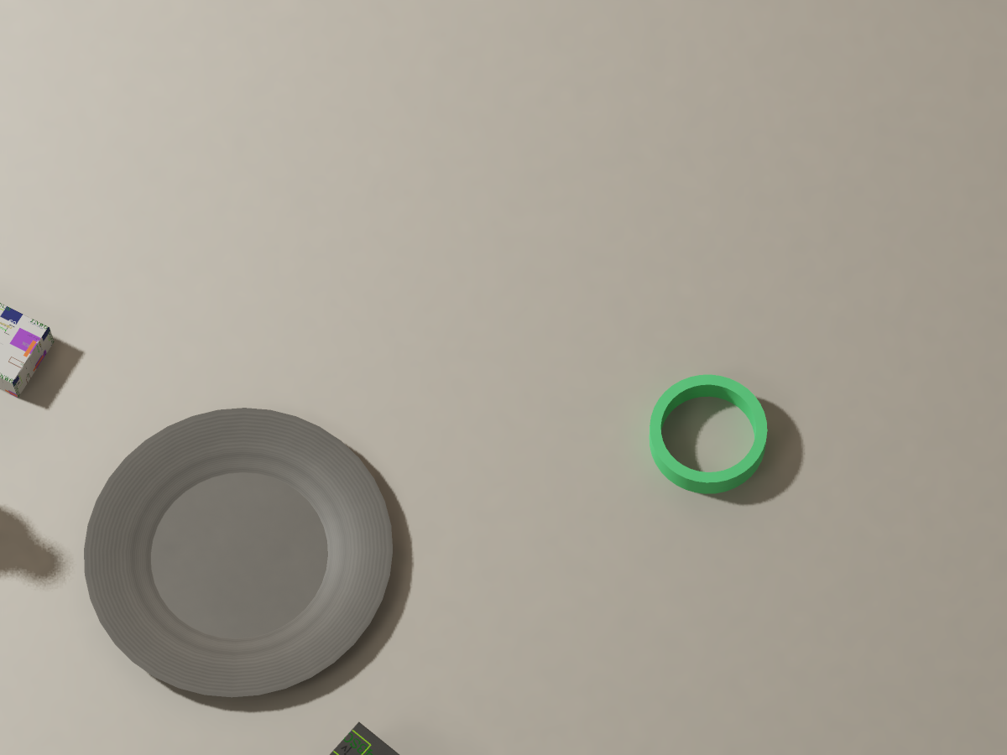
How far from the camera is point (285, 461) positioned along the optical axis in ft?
9.273

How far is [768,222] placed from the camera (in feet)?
9.557

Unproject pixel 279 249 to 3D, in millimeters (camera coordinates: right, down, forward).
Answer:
(-185, -106, 2913)

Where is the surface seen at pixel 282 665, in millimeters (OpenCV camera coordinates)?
(-173, 225, 2753)

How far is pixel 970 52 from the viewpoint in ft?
9.755

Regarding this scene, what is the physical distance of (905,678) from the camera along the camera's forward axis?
275.1 centimetres

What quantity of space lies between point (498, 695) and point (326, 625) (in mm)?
146

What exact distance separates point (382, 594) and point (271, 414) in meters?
0.179

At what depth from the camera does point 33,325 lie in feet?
9.371

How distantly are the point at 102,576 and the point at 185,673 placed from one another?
0.347ft

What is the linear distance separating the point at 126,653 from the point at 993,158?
0.826m

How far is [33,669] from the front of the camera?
2769mm

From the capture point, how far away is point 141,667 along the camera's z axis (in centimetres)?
275.3

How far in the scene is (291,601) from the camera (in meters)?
2.784

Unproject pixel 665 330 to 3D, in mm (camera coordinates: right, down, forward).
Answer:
(132, -39, 2876)

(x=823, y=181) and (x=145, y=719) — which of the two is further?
(x=823, y=181)

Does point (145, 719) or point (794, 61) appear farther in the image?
point (794, 61)

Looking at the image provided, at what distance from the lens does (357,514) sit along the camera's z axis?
2804mm

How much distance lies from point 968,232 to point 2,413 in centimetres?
80.5

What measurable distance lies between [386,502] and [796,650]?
1.141ft
